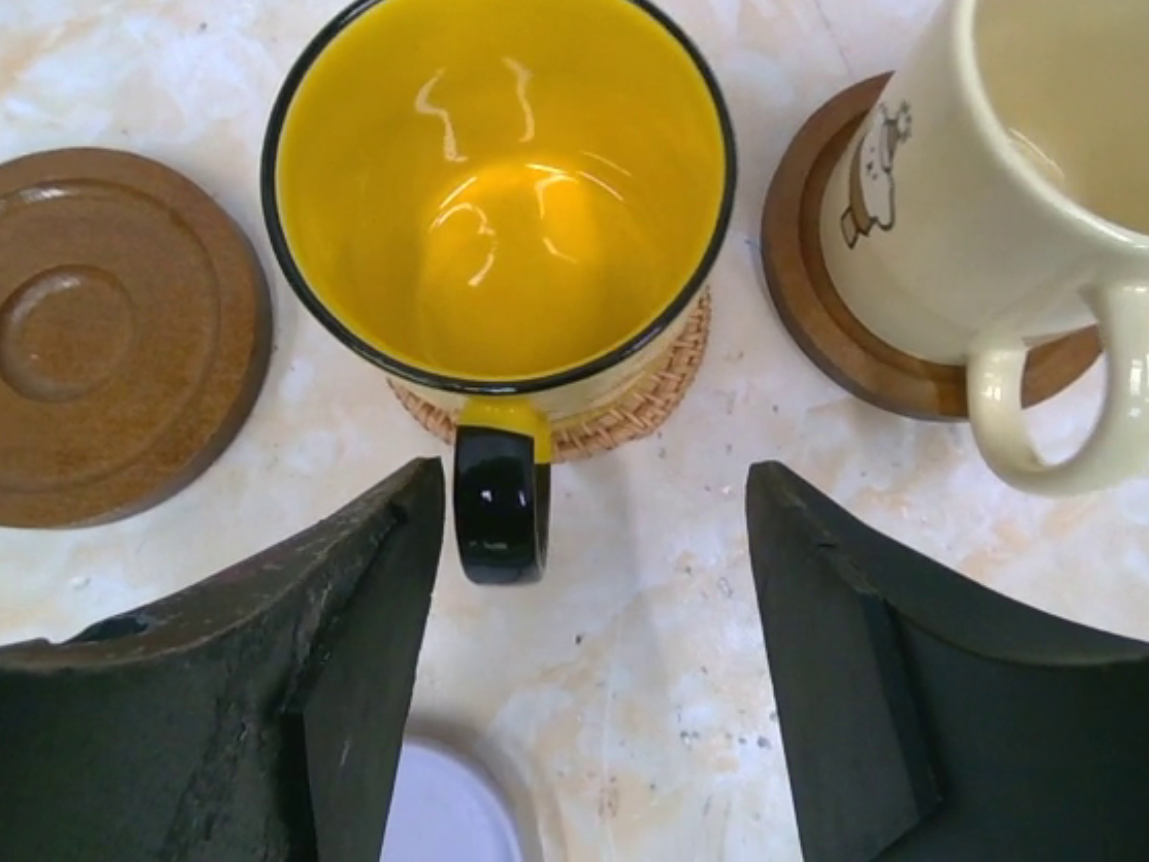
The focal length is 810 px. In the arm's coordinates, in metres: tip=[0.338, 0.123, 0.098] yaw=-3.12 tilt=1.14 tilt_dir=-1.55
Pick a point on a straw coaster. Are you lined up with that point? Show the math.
Straw coaster: pixel (646, 407)
Where the gripper would land if lowered straight down: (599, 521)
Gap right in the picture ~ 0.013 m
Gap up in the picture ~ 0.031 m
Picture right, in the arm's axes = (cos(yaw), sin(yaw)) = (cos(-3.12), sin(-3.12)) = (-1.000, -0.022)
Picture up, in the arm's axes = (-sin(yaw), cos(yaw)) = (0.022, -1.000)
Move = gap right * picture right + gap up * picture up = 0.013 * (-1.000, -0.022) + 0.031 * (0.022, -1.000) = (-0.012, -0.031) m
New position = tip + move = (0.338, 0.123) + (-0.012, -0.031) = (0.326, 0.092) m
Length of the move = sqrt((-0.012)**2 + (-0.031)**2) = 0.033 m
Lined up (within 0.02 m)? 0.033 >= 0.02, so no
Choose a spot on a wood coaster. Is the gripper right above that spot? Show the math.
Wood coaster: pixel (114, 324)
Where the gripper would land if lowered straight down: (599, 521)
Gap right in the picture ~ -0.138 m
Gap up in the picture ~ 0.052 m
Picture right, in the arm's axes = (cos(yaw), sin(yaw)) = (cos(-3.12), sin(-3.12)) = (-1.000, -0.022)
Picture up, in the arm's axes = (-sin(yaw), cos(yaw)) = (0.022, -1.000)
Move = gap right * picture right + gap up * picture up = -0.138 * (-1.000, -0.022) + 0.052 * (0.022, -1.000) = (0.139, -0.049) m
New position = tip + move = (0.338, 0.123) + (0.139, -0.049) = (0.477, 0.074) m
Length of the move = sqrt(0.139**2 + (-0.049)**2) = 0.147 m
Lined up (within 0.02 m)? 0.147 >= 0.02, so no
